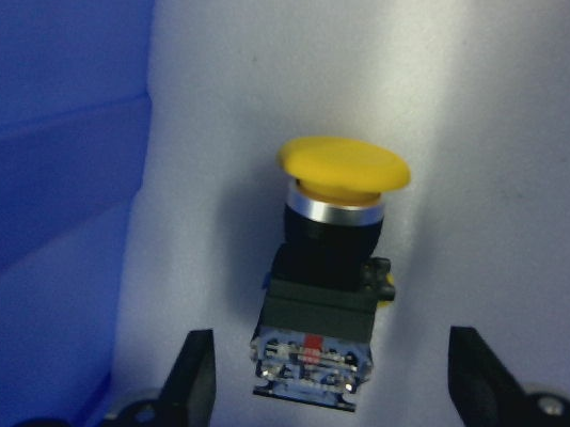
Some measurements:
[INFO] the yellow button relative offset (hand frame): right 0.7cm, up 5.7cm, forward 1.0cm
